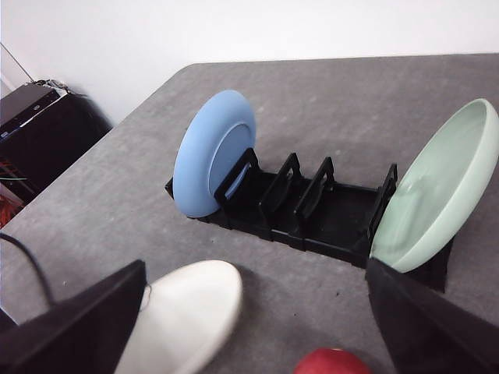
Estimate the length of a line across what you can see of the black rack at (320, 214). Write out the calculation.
Real span ≈ 22.4 cm
Opposite edges: (229, 172), (380, 216)
Span in the image = sqrt((380 - 229)^2 + (216 - 172)^2) = 157 px
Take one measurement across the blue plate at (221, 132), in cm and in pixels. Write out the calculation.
Real span ≈ 18.2 cm
Opposite edges: (179, 209), (243, 97)
Span in the image = sqrt((243 - 179)^2 + (209 - 97)^2) = 129 px
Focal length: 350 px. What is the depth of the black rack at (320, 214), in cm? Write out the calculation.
Distance = focal length * real span / span in the image = 350 * 22.4 / 157 = 49.9 cm
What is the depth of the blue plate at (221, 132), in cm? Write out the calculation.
Distance = focal length * real span / span in the image = 350 * 18.2 / 129 = 49.4 cm
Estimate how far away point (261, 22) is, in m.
0.85
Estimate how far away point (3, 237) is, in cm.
77.2
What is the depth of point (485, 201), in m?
0.44
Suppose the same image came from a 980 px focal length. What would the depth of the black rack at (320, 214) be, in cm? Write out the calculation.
Distance = focal length * real span / span in the image = 980 * 22.4 / 157 = 139.8 cm
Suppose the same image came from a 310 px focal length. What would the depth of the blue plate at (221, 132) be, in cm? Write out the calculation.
Distance = focal length * real span / span in the image = 310 * 18.2 / 129 = 43.7 cm
